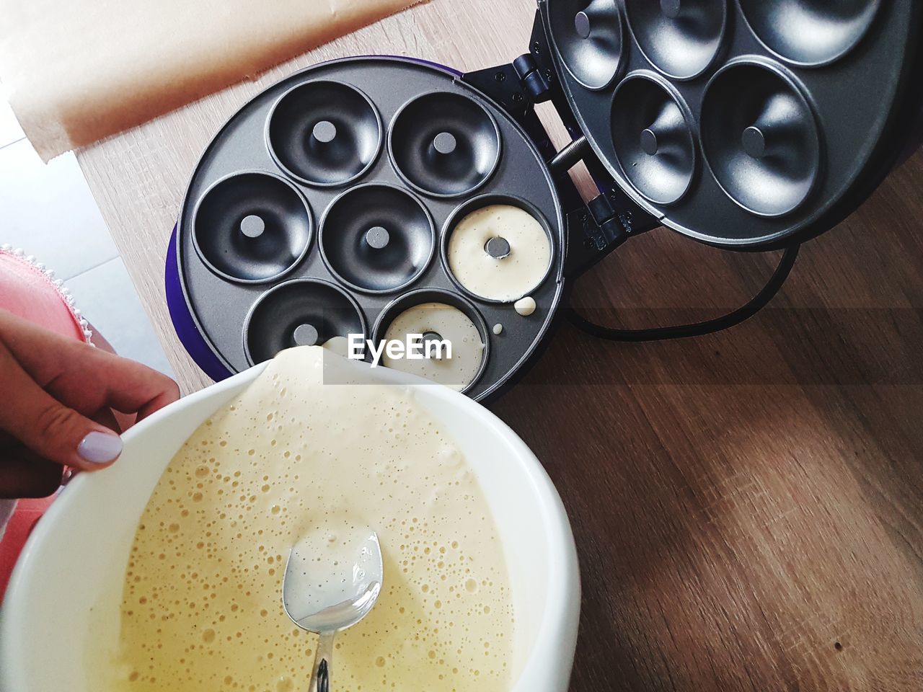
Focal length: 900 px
Now determine: the ring-shaped mold at 761,138 or the purple rim of appliance at 177,293, which is farther from the camera? Use a full sentence. Between the ring-shaped mold at 761,138 and the purple rim of appliance at 177,293, the greater distance from the camera belongs to the purple rim of appliance.
The ring-shaped mold at 761,138: how wide? Use a full sentence. The width across the ring-shaped mold at 761,138 works out to 0.073 metres.
Tell me the distance from the viewpoint to the appliance hinge at 520,76. Use a full sentence. From where the picture was taken, the appliance hinge at 520,76 is about 0.494 metres away.
